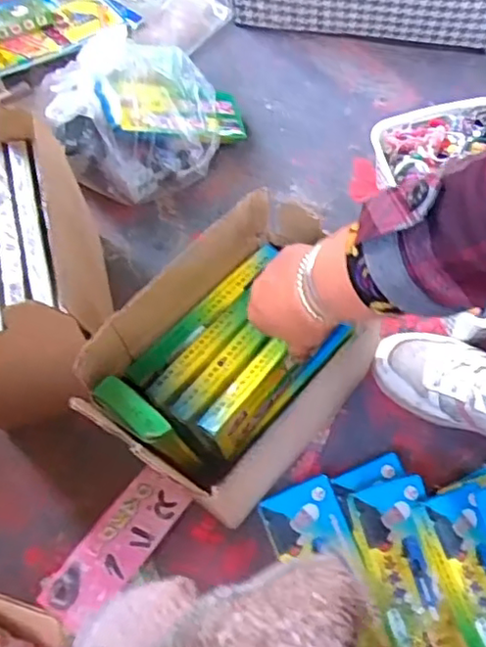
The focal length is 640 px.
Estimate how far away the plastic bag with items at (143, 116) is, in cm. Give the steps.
Opposite edges: (83, 45), (200, 178)
True size: about 22.3 cm
Size in pixels = sqrt((200 - 83)^2 + (178 - 45)^2) = 177 px
Distance from the camera = focal length * true size / size in pixels = 640 * 22.3 / 177 = 80.6 cm
